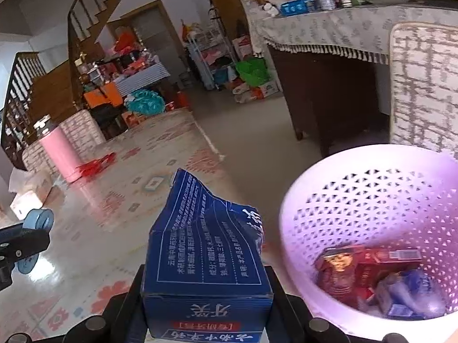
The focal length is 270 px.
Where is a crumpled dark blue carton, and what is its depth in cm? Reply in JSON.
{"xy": [205, 250], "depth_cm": 10.8}
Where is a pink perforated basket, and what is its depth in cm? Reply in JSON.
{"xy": [393, 179], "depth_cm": 26.1}
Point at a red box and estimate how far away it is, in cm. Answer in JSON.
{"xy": [364, 263], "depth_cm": 28.4}
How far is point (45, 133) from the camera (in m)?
0.58
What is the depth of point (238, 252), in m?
0.11
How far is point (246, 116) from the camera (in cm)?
265.8
